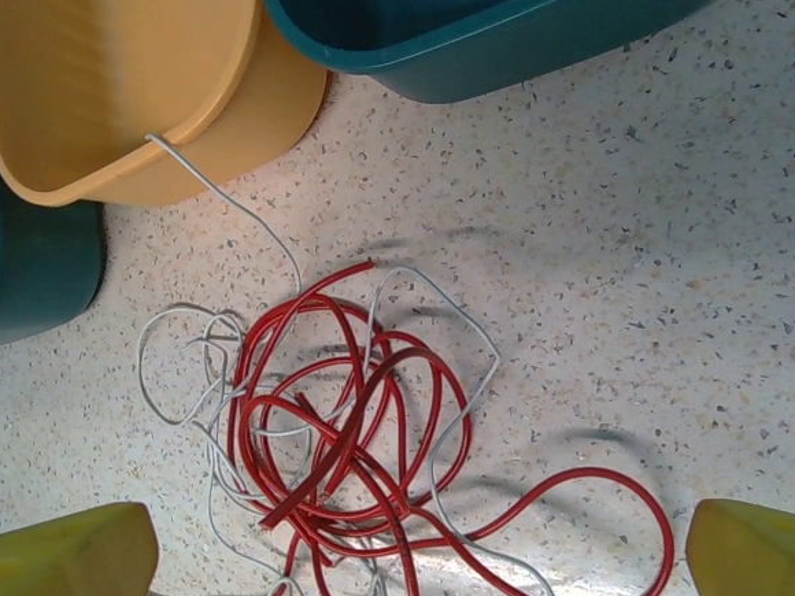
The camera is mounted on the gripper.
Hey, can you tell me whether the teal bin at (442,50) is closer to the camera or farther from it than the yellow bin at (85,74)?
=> Closer.
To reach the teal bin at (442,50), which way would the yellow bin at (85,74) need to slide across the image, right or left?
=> Right.
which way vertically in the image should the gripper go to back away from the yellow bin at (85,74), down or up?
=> Down.
